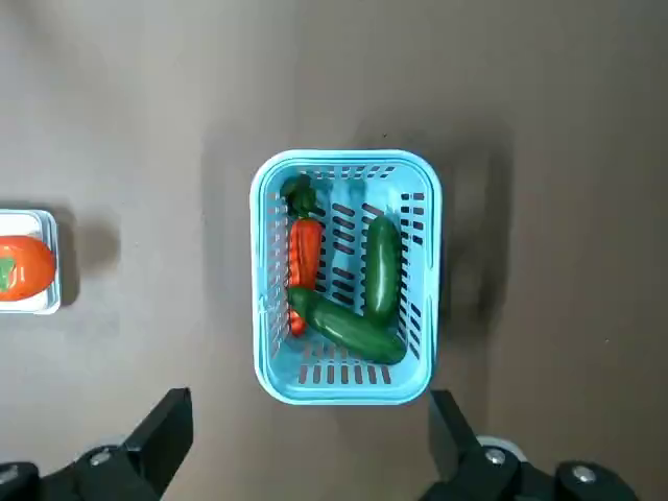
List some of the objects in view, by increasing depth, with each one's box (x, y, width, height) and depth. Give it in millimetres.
orange bell pepper: [0, 236, 56, 66]; 486 mm
green cucumber: [288, 286, 118, 78]; 508 mm
orange bell pepper: [288, 218, 35, 119]; 536 mm
green cucumber: [364, 215, 37, 111]; 540 mm
clear plastic tray: [0, 209, 62, 106]; 541 mm
blue plastic basket: [250, 150, 193, 255]; 564 mm

